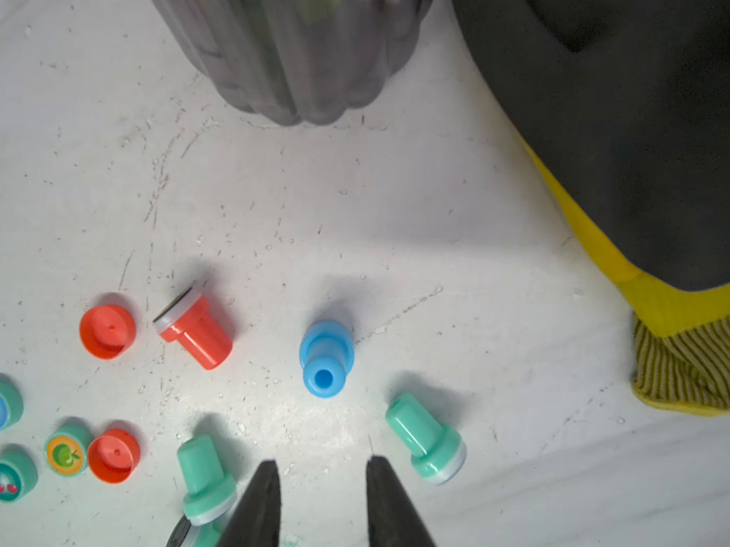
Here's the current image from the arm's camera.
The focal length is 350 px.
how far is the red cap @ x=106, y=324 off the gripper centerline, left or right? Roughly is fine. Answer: Roughly 11cm left for the red cap @ x=106, y=324.
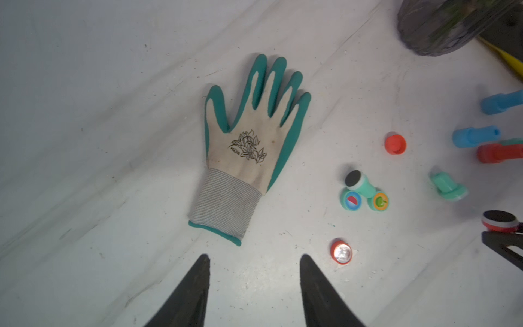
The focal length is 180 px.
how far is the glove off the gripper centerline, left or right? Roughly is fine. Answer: Roughly 1cm left for the glove.
